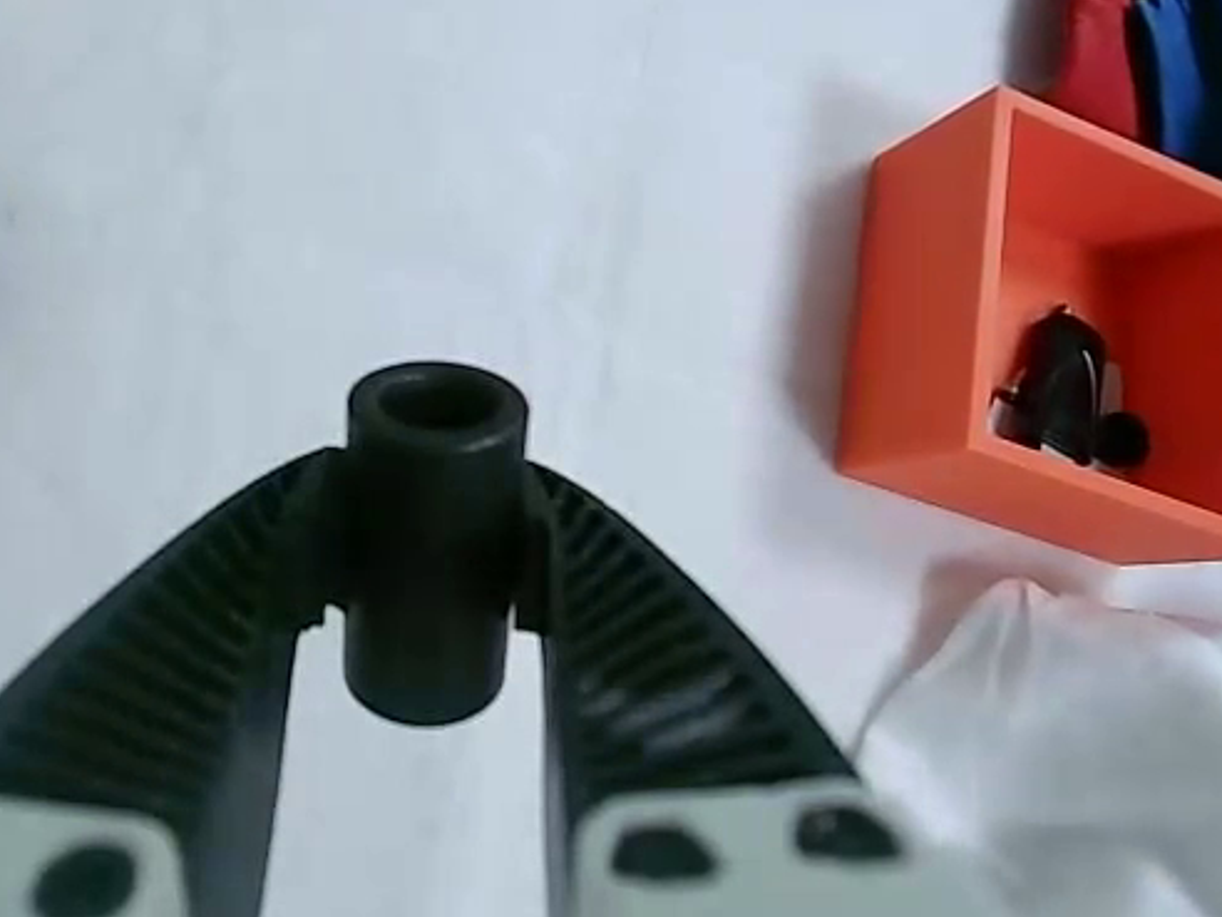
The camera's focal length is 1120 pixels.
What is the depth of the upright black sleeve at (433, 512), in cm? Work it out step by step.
Real size ≈ 4.2 cm
Edge pixels: (425, 724), (440, 364)
Apparent size = √((440 − 425)² + (724 − 364)²) = 360 px
Depth = focal length × real size / apparent size = 1120 × 4.2 / 360 = 13.1 cm
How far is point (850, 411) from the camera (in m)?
0.31
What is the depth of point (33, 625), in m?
0.24
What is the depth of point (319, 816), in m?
0.24
